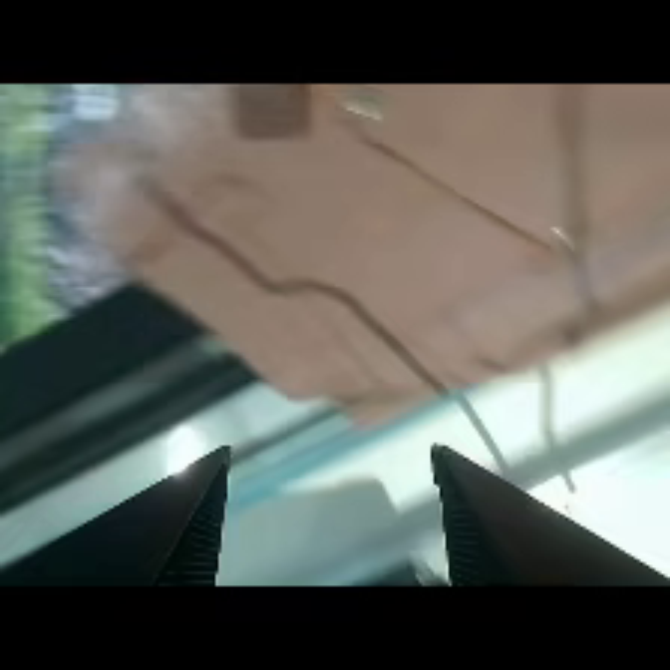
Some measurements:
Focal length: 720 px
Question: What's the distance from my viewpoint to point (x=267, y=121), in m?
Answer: ~0.279m

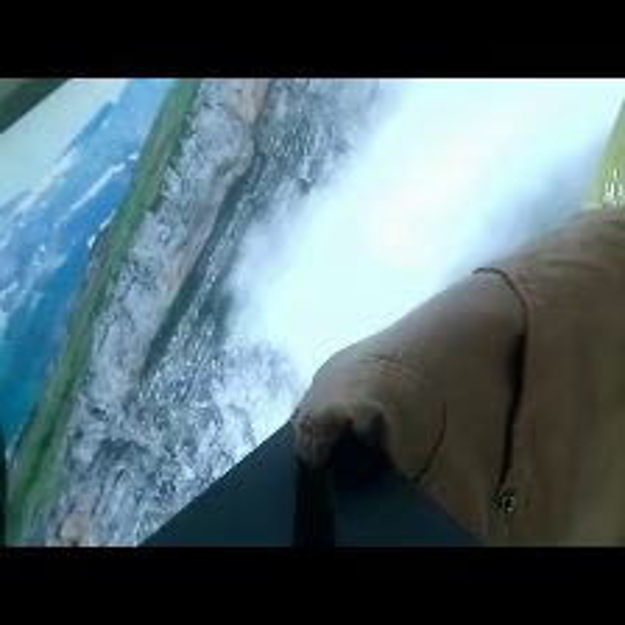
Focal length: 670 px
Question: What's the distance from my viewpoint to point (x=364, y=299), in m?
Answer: ~0.582m

